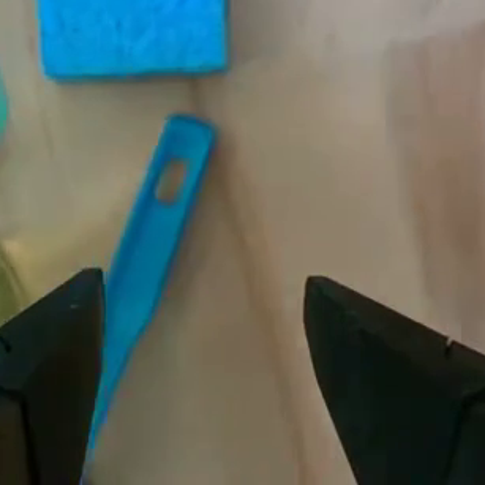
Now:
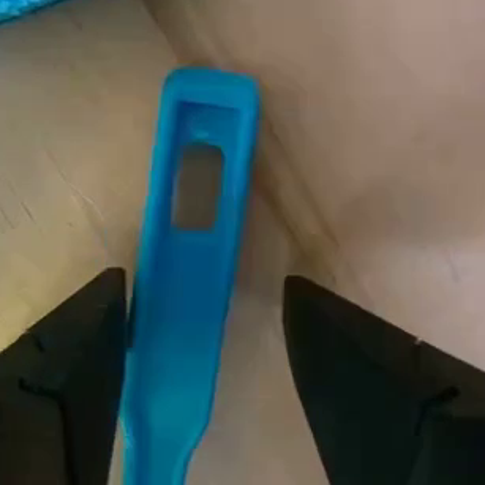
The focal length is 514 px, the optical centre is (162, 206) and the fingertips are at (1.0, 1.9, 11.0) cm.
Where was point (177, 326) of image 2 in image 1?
[140, 261]
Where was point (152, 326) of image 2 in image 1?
[125, 259]
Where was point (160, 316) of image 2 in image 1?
[132, 254]
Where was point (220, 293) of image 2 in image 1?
[170, 244]
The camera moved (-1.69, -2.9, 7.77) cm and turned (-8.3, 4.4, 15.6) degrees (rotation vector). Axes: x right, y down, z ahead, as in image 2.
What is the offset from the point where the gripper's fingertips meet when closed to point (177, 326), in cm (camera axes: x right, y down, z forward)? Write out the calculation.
In image 1: (140, 261)
Lens distortion: small
Without the rotation = (140, 261) rotated by (8.3, -4.4, -15.6) degrees = (106, 197)
Disparity in y = 197 - 326 = -129 px
Pixels from centre = 197 - 206 = -9 px
Depth = (focal length * move down - pixels from centre * move ahead) / disparity = (514 * (-2.9) - (-9) * 7.77) / (-129) = (-1490.6 - (-69.93)) / (-129) = -1420.67 / (-129) = 11.0 cm
Right of the camera = (x - centre x) * depth / focal length = (177 - 162) * 11.0 / 514 = 0.3 cm
Down from the camera = (y - centre y) * depth / focal length = (326 - 206) * 11.0 / 514 = 2.6 cm
Offset = (right, down, depth) - fingertips = (0.3, 2.6, 11.0) - (1.0, 1.9, 11.0) = (-0.7, 0.7, 0.0) cm
Between the fingers? yes
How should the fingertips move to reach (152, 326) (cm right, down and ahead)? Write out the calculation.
In image 1: (125, 259)
Lens distortion: small
Without the rotation = (125, 259) rotated by (8.3, -4.4, -15.6) degrees = (91, 199)
Disparity in y = 199 - 326 = -127 px
Pixels from centre = 199 - 206 = -7 px
Depth = (focal length * move down - pixels from centre * move ahead) / disparity = (514 * (-2.9) - (-7) * 7.77) / (-127) = (-1490.6 - (-54.39)) / (-127) = -1436.21 / (-127) = 11.3 cm
Right of the camera = (x - centre x) * depth / focal length = (152 - 162) * 11.3 / 514 = -0.2 cm
Down from the camera = (y - centre y) * depth / focal length = (326 - 206) * 11.3 / 514 = 2.6 cm
Offset = (right, down, depth) - fingertips = (-0.2, 2.6, 11.3) - (1.0, 1.9, 11.0) = (-1.2, 0.7, 0.3) cm
Between the fingers? yes
